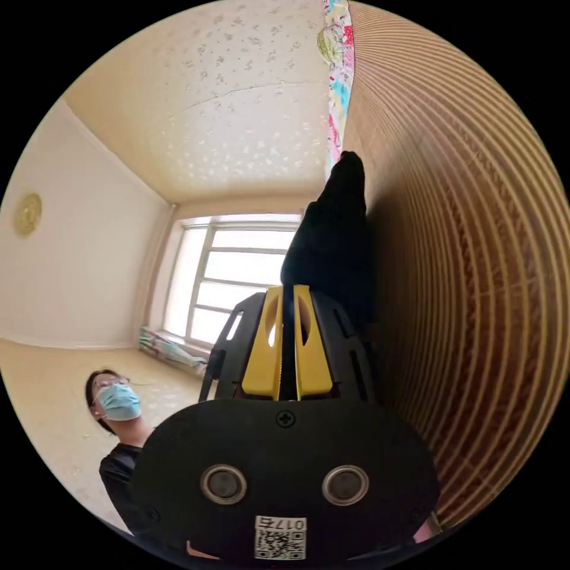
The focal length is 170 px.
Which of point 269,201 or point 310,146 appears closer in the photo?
point 310,146

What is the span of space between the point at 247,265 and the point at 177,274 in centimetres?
115.6

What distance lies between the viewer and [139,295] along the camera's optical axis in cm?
180.2

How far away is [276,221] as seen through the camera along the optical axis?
6.475 ft

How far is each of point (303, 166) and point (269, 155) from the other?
0.355 meters

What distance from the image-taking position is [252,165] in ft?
4.662

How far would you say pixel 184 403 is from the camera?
1041mm

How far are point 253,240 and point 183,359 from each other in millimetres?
1646

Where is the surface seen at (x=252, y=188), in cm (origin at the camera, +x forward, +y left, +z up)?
(176.5, 40.0, 124.6)

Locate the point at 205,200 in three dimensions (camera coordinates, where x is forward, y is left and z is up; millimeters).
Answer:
(2021, 1149, 1311)

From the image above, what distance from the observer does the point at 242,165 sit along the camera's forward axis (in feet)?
4.669

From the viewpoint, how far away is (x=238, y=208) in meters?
1.909

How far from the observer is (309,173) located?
145.4 centimetres

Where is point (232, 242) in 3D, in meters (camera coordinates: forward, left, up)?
(2.095, 0.711, 0.656)

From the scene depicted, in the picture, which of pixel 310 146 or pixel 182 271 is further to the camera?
pixel 182 271

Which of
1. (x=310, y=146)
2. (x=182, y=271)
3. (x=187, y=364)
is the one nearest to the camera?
(x=310, y=146)

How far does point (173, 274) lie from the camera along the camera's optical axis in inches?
84.20

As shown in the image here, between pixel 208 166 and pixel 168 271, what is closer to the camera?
pixel 208 166

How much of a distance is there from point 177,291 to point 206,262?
636 millimetres

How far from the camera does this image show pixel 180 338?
6.408ft

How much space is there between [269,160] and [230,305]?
64.20 inches

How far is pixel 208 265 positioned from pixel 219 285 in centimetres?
36.4

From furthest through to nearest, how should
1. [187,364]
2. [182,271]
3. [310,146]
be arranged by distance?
[182,271], [187,364], [310,146]
